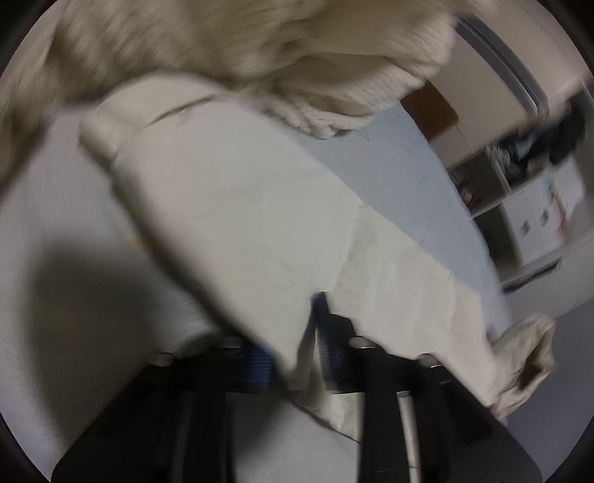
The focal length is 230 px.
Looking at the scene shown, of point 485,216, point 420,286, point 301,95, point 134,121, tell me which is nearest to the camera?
point 134,121

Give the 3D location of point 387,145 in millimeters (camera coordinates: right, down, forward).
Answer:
(200, -216, 447)

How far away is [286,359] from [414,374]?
5.5cm

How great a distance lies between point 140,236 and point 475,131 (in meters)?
1.596

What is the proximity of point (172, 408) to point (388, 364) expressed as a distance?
2.83 inches

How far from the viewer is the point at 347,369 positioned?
0.234 feet

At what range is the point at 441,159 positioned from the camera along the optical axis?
46.33 inches

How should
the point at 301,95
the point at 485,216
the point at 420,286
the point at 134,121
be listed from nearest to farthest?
the point at 134,121
the point at 420,286
the point at 301,95
the point at 485,216

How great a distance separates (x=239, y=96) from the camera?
0.202m

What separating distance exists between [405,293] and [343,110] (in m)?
0.246

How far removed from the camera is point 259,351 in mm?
84

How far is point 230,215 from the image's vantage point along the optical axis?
0.110 m

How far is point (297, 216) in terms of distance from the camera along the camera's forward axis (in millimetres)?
139

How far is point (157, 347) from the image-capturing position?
0.274 feet

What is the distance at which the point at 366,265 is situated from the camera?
164mm

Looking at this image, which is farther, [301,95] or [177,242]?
[301,95]

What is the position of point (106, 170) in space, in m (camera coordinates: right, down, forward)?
(-0.114, -0.043, 0.097)

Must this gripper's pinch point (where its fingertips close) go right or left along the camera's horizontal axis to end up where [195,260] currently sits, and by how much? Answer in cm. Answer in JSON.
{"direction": "left", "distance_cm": 4.4}

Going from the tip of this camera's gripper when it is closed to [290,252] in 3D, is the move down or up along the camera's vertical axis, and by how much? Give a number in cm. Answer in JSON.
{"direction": "up", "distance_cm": 3.0}

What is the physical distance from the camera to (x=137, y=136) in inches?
3.54

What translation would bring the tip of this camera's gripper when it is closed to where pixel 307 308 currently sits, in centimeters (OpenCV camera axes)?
(0.6, -0.1, -1.6)

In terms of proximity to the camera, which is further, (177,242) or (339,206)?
(339,206)

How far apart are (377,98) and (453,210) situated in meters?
0.503

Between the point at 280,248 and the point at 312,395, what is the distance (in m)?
0.085

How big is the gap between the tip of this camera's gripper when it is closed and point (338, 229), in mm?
61

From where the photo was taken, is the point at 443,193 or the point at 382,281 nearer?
the point at 382,281

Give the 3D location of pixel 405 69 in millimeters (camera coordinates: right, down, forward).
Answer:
(153, -245, 227)
